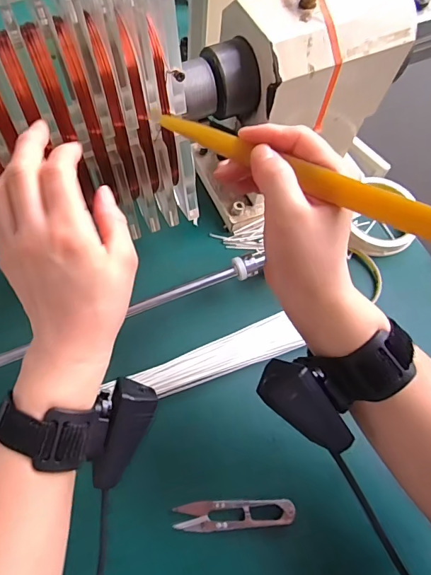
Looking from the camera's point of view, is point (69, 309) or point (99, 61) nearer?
point (69, 309)

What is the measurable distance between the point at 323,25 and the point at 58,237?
0.265m

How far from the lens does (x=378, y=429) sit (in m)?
0.281

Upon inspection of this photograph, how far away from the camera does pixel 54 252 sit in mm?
211

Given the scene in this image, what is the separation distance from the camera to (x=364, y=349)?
0.836ft

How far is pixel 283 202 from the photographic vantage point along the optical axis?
22.8cm

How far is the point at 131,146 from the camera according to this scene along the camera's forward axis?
0.314 metres

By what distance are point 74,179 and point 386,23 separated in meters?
0.293

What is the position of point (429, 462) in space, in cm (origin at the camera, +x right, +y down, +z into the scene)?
(12.8, 10.7, 26.8)

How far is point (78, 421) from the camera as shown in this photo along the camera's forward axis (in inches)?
9.26

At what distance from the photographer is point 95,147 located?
0.295 m

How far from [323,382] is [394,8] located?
1.025 ft

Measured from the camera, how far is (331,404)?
0.274 metres

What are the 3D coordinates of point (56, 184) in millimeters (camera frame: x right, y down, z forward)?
(-90, -58, 215)

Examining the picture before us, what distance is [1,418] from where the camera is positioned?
22.5cm

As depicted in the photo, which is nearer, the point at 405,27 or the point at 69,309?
the point at 69,309

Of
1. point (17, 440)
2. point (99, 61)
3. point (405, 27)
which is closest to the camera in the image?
point (17, 440)

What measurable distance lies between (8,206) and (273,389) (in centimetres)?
19.6

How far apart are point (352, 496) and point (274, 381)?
6.98 inches

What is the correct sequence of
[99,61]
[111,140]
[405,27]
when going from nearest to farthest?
[99,61] → [111,140] → [405,27]

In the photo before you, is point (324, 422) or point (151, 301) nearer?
point (324, 422)

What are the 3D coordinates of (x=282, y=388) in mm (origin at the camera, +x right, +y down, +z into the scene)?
(40, 63, 262)
